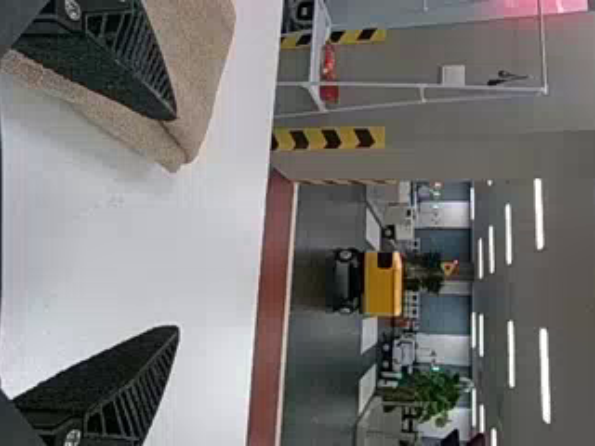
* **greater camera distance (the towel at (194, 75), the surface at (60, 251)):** towel at (194, 75)
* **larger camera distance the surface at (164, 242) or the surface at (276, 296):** surface at (276, 296)
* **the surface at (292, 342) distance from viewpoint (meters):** 3.187
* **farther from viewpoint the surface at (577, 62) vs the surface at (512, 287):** surface at (512, 287)
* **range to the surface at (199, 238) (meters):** 0.447
